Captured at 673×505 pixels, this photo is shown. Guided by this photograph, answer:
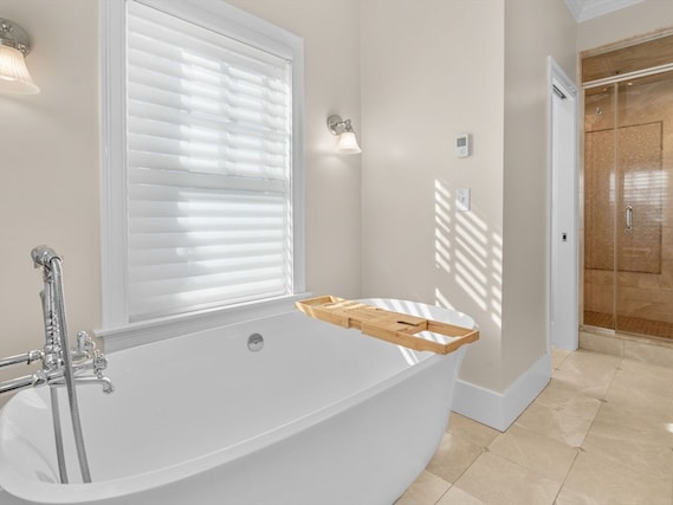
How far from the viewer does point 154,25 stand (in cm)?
160

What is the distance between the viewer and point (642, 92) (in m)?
3.24

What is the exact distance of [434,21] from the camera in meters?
2.11

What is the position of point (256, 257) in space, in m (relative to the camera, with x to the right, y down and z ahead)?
(-0.46, 0.03, 2.02)

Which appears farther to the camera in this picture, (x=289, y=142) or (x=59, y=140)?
(x=289, y=142)

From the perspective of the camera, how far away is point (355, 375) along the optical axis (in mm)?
1806

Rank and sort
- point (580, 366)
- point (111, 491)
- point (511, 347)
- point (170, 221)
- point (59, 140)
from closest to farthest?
point (111, 491), point (59, 140), point (170, 221), point (511, 347), point (580, 366)

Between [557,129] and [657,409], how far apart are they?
2152 millimetres

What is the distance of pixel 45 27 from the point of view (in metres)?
1.31

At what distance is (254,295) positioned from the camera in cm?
203

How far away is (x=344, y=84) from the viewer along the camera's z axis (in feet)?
7.96

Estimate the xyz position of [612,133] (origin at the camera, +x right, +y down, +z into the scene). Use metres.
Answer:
(2.51, -1.09, 3.22)

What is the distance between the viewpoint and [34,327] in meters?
1.33

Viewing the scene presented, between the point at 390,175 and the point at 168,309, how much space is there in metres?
1.57

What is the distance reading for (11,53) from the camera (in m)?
1.18

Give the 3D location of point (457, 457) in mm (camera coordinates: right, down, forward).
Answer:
(579, 980, 1698)

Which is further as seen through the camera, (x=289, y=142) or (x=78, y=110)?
(x=289, y=142)

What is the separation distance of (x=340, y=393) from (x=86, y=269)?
1.27 metres

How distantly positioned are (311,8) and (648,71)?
9.00 feet

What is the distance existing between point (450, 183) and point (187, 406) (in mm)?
1760

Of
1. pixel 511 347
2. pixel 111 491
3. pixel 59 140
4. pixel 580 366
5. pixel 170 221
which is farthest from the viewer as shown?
pixel 580 366

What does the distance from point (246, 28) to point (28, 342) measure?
1.74 meters

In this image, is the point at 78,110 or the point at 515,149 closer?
the point at 78,110
